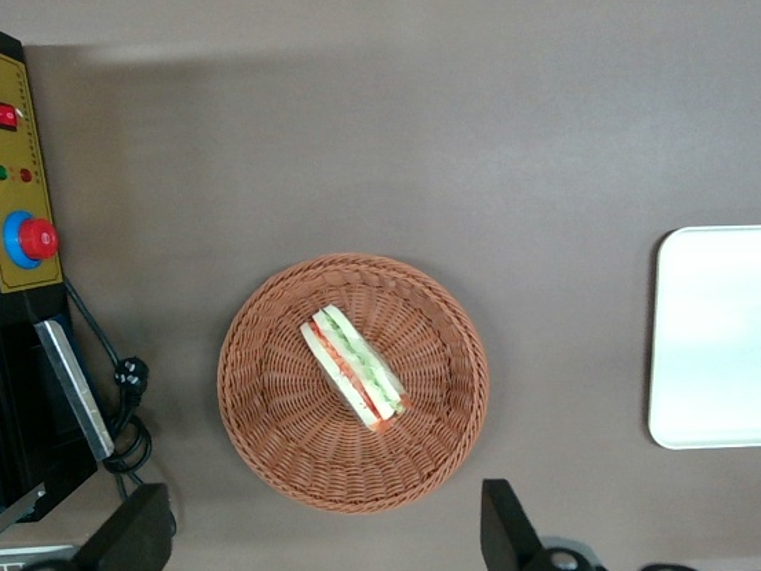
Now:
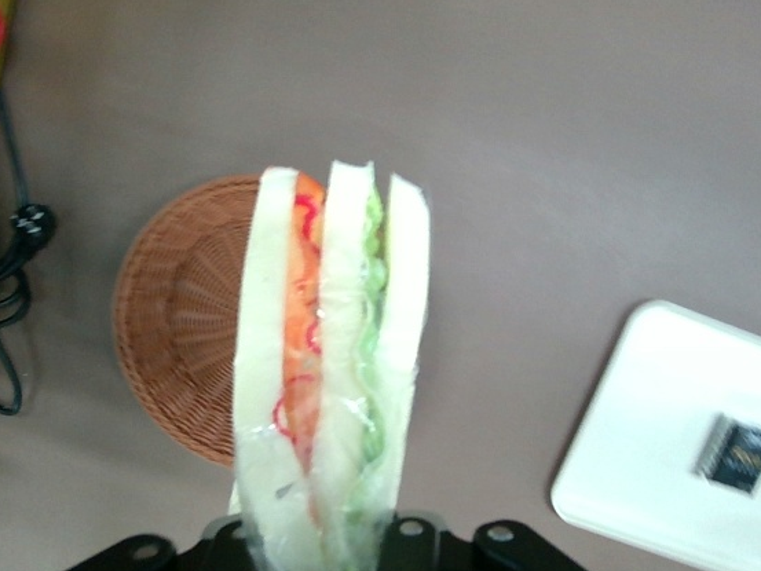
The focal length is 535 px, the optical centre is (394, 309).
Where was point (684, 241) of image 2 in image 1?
[680, 167]
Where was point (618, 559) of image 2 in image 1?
[733, 465]
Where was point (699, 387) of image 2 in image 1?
[745, 287]
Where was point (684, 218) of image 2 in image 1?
[671, 148]
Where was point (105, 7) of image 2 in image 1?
[120, 178]
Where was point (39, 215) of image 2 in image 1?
[132, 367]
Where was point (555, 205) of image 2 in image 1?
[553, 184]
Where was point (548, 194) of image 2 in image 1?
[544, 177]
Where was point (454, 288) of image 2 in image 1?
[495, 288]
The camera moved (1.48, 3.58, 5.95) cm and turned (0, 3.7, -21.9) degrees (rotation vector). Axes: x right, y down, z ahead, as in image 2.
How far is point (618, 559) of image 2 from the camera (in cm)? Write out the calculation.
Same point in image 1: (733, 465)
Lens distortion: small
Without the rotation = (733, 465) rotated by (0, -3.7, 21.9) degrees = (609, 565)
Shift in x = 609 - 618 = -9 px, too small to triangulate
Depth ~ 61.4 cm
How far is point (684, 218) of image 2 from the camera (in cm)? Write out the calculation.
Same point in image 1: (671, 148)
Lens distortion: small
Without the rotation = (671, 148) rotated by (0, -3.7, 21.9) degrees = (667, 258)
Shift in y = 258 - 218 = 40 px
Pixels from centre = 258 - 309 = -51 px
Depth = (focal length * move down - pixels from centre * move ahead) / shift = (535 * 3.58 - (-51) * 5.95) / 40 = (1915.3 - (-303.45)) / 40 = 2218.75 / 40 = 55.5 cm
